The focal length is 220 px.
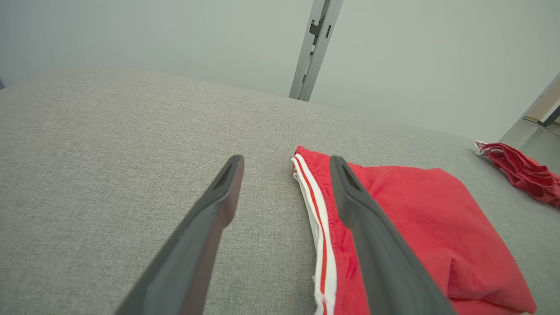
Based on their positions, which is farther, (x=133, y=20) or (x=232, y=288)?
(x=133, y=20)

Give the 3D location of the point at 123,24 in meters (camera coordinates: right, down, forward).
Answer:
(-0.443, -0.354, 0.579)

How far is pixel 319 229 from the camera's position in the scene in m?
0.18

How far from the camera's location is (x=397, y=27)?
651 millimetres

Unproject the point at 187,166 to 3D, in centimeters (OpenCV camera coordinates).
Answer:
(-9.7, 1.8, 22.4)

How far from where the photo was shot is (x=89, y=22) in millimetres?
567

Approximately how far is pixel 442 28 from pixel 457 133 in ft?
1.52

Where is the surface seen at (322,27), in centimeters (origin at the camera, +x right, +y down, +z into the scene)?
(12.6, -36.9, 63.9)

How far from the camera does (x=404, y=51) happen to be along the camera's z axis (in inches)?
27.35

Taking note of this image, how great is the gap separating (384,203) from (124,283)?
22.2 cm

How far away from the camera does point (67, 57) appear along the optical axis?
0.61m

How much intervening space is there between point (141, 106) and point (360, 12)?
0.64m

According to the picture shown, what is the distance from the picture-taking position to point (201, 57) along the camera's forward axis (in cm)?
65.3

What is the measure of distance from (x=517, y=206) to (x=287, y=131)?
37.6 centimetres

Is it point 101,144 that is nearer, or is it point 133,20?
point 101,144

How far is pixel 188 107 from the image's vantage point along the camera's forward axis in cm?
31.4

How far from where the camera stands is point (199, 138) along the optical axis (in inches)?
10.38

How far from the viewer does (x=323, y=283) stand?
0.14m

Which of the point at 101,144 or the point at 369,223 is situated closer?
the point at 369,223

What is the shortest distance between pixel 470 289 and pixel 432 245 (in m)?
0.04

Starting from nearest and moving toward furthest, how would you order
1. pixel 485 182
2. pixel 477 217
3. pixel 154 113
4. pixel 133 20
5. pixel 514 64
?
pixel 477 217 → pixel 154 113 → pixel 485 182 → pixel 133 20 → pixel 514 64

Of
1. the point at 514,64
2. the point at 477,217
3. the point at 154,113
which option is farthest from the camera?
the point at 514,64

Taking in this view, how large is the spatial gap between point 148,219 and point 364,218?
0.578ft
